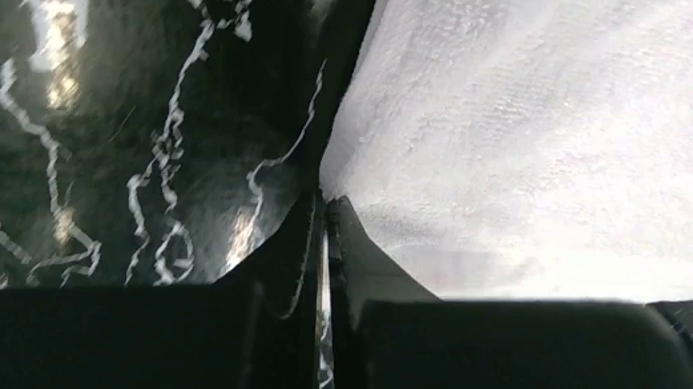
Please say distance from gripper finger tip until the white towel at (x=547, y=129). 2.9 inches
